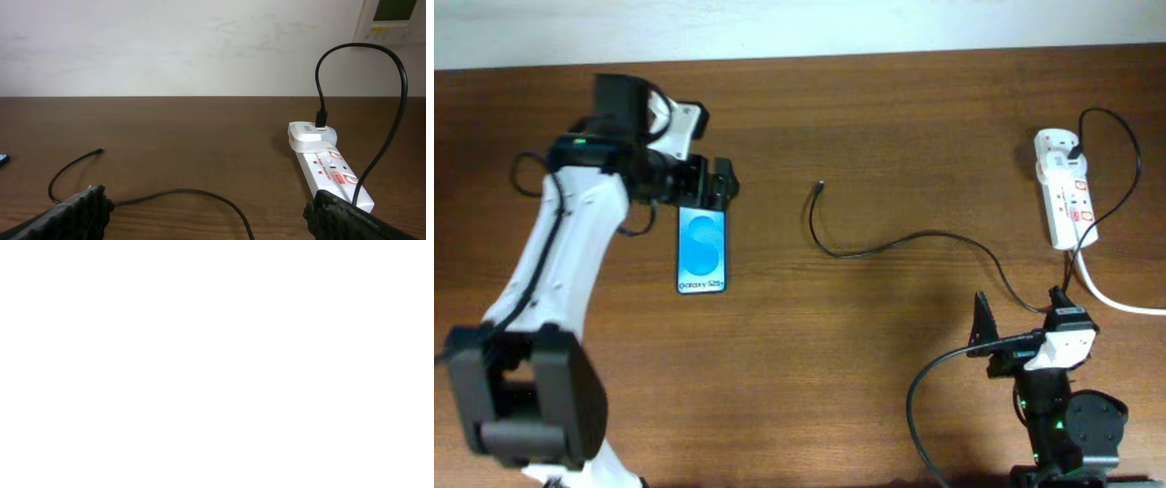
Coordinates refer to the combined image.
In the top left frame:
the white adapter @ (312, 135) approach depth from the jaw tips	23.1 cm
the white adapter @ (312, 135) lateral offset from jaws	16.0 cm to the right
